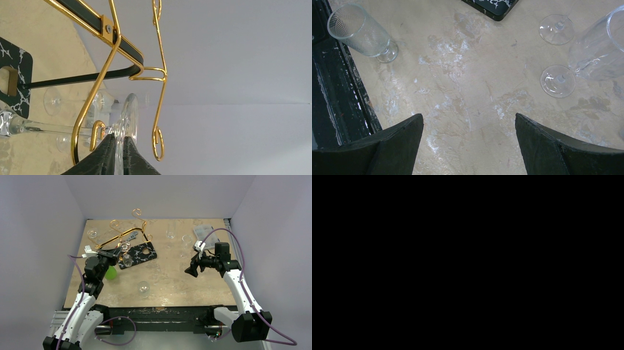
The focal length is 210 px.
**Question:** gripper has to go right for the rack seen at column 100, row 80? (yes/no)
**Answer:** No

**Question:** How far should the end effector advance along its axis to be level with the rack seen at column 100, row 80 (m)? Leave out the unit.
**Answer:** 0.037

